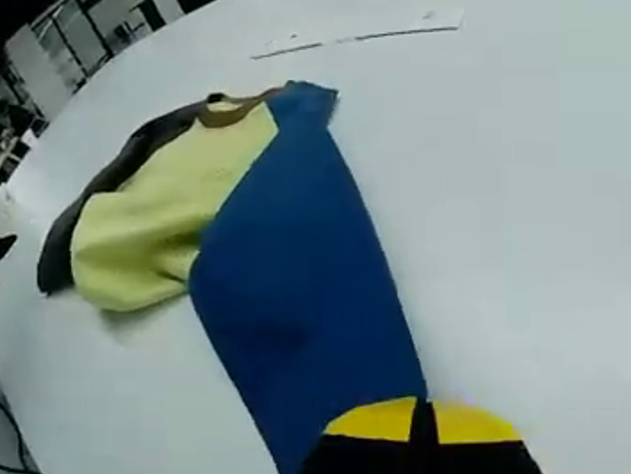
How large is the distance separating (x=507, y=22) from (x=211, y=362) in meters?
0.41

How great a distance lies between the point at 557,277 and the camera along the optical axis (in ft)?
0.50

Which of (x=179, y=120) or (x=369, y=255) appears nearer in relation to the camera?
(x=369, y=255)

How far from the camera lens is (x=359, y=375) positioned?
0.14m

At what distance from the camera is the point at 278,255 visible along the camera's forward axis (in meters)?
0.19

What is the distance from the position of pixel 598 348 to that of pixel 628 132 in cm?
15.3

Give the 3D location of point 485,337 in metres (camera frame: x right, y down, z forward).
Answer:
(0.076, 0.047, 0.154)

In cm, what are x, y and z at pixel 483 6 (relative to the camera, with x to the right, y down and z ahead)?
(18.0, -27.5, 34.8)

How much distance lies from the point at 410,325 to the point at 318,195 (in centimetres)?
8.9

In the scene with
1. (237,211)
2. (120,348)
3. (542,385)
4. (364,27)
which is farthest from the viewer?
(364,27)

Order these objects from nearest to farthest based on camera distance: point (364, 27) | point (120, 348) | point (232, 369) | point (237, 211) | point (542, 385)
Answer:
point (542, 385)
point (232, 369)
point (237, 211)
point (120, 348)
point (364, 27)

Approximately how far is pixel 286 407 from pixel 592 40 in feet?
1.24

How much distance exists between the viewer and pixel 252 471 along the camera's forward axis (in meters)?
0.17

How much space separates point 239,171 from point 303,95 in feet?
0.32

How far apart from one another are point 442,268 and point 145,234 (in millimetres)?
203

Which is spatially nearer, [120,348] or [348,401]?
[348,401]

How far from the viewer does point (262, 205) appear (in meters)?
0.22

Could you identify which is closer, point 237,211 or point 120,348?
point 237,211

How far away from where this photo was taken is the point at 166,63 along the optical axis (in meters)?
0.77

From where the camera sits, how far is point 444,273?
18.2cm

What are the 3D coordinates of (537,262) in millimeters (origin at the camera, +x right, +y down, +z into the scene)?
(108, 14, 161)

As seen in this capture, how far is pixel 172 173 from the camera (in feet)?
1.13

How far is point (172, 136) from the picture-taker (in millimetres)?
435
